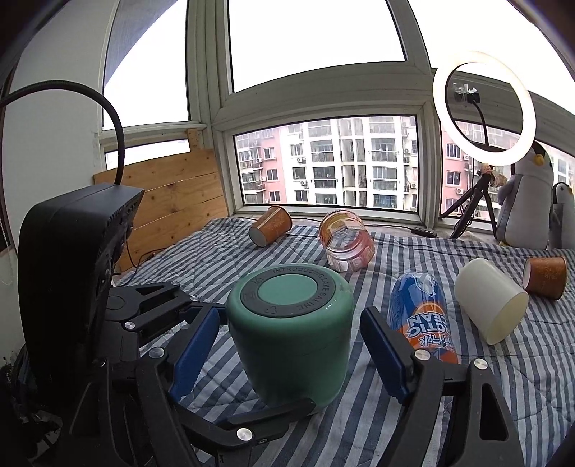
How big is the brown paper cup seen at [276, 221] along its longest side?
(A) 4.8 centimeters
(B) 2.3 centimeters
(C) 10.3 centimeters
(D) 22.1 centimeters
C
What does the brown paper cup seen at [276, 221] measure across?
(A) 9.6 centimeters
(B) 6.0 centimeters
B
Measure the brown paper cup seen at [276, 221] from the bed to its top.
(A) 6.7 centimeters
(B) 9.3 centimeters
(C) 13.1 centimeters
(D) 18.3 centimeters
A
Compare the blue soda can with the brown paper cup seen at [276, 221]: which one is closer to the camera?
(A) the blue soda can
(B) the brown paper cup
A
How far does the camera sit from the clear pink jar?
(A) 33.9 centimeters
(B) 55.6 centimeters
A
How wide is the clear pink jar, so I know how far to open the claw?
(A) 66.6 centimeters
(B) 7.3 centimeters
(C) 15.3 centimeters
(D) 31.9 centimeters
B
